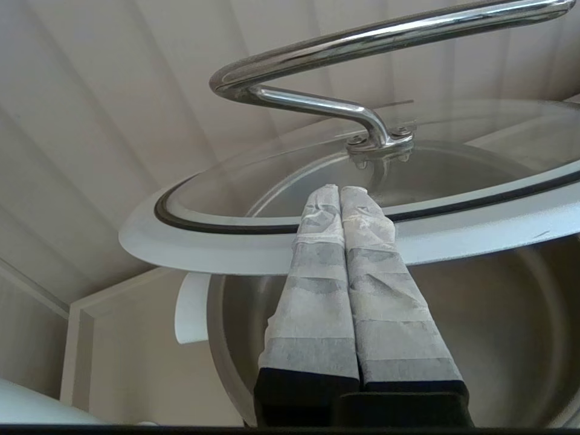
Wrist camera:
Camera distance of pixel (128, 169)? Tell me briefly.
That's 458 millimeters.
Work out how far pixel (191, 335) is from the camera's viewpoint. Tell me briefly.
373 millimeters from the camera.
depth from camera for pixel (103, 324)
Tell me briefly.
526 millimeters from the camera.
